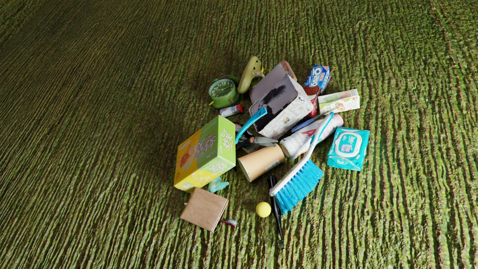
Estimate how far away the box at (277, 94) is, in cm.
111.2
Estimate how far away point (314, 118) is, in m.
1.01
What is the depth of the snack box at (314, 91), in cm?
113.2
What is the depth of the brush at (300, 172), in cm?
93.6
